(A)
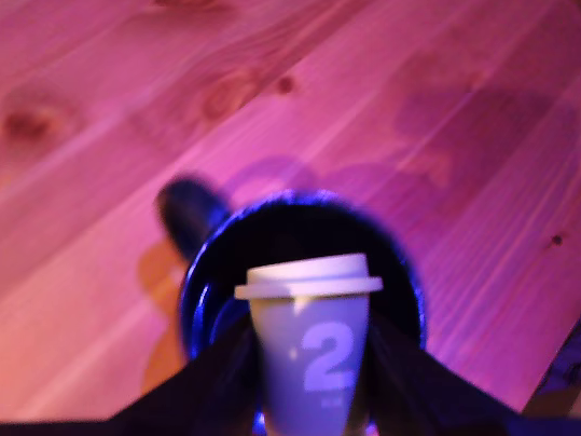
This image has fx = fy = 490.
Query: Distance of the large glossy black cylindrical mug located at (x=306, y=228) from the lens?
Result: 187 mm.
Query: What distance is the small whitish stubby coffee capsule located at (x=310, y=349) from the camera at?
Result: 101 mm.
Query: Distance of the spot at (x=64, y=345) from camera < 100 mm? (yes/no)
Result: No.
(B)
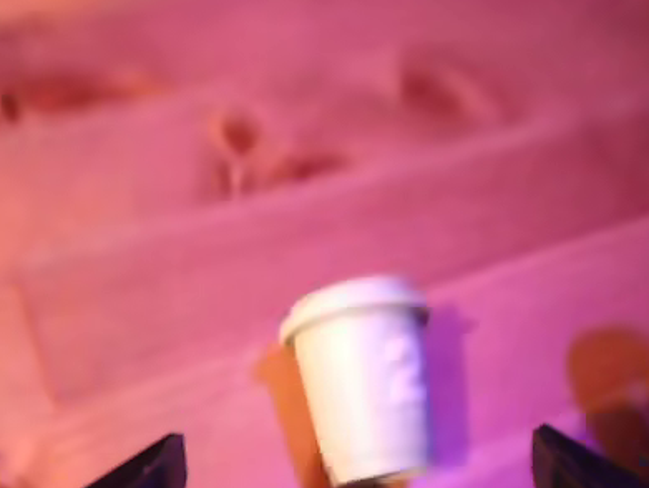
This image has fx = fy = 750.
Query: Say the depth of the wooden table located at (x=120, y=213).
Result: 214 mm.
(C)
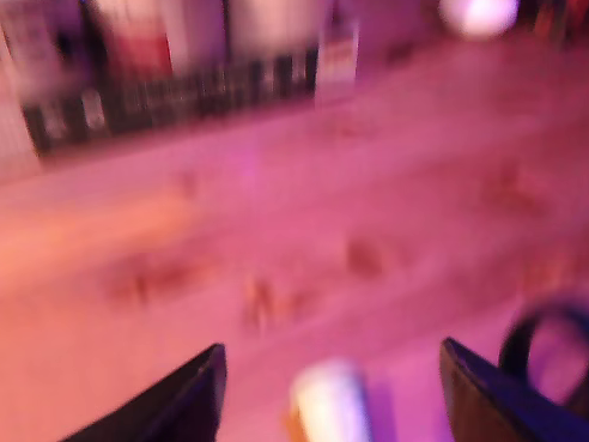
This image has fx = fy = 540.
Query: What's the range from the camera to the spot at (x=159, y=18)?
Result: 368 mm.
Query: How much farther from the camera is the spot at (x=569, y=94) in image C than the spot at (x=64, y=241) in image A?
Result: 235 mm.
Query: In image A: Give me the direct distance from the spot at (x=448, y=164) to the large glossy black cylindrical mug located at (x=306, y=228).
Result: 153 mm.
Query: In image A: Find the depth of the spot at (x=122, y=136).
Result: 274 mm.
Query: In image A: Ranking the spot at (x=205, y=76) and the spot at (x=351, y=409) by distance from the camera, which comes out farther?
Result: The spot at (x=205, y=76).
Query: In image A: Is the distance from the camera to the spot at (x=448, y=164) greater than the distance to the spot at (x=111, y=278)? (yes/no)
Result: Yes.
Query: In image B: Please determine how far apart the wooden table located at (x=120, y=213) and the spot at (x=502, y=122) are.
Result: 129 mm.
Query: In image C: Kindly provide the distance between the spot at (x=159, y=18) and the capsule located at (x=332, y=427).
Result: 284 mm.
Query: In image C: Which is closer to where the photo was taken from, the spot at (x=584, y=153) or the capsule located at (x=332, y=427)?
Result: The capsule located at (x=332, y=427).
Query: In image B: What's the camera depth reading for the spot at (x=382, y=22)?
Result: 278 mm.
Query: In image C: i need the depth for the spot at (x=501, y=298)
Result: 312 mm.
